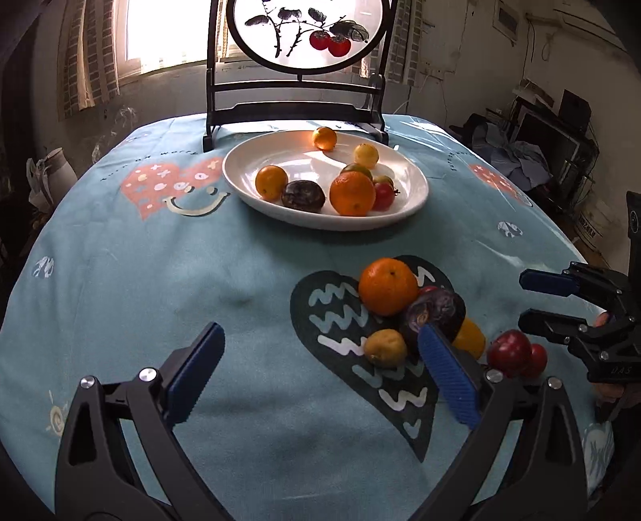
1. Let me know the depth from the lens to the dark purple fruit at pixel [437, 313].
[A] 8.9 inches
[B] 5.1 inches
B
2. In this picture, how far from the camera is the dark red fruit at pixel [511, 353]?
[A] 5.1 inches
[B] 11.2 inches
A
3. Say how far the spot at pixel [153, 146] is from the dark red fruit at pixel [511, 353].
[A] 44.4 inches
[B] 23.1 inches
B
